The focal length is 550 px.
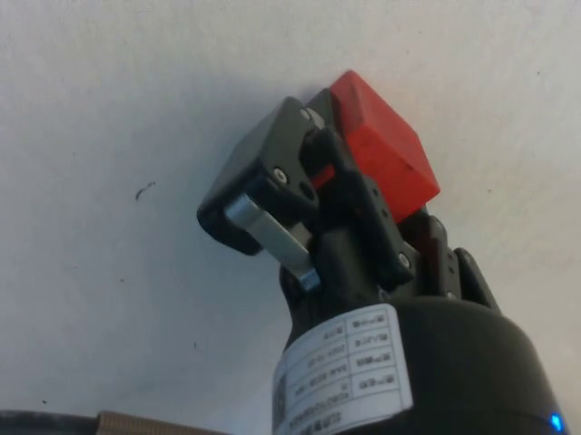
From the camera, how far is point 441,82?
0.251m

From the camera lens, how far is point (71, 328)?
354 mm

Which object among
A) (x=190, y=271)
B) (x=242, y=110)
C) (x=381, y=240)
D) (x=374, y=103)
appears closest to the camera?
(x=381, y=240)

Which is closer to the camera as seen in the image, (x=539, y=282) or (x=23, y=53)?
(x=23, y=53)

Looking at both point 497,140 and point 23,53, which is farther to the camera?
point 497,140

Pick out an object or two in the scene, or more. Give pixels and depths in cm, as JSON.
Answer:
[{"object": "red cube", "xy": [381, 154], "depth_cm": 20.5}]

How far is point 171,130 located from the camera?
0.870 ft

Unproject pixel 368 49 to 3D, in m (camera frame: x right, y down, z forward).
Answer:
(0.033, -0.078, 0.241)

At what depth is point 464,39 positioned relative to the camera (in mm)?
239

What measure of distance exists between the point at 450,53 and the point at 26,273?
0.850 feet

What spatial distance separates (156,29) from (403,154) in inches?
4.61

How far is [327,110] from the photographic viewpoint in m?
0.220

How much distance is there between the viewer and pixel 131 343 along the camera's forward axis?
1.192 feet

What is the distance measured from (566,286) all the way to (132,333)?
10.65 inches

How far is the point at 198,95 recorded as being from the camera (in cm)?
25.4

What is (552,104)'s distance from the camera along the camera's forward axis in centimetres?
25.9

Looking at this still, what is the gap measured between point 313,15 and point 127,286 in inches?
7.55

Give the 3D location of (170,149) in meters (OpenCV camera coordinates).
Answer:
(-0.060, -0.038, 0.272)
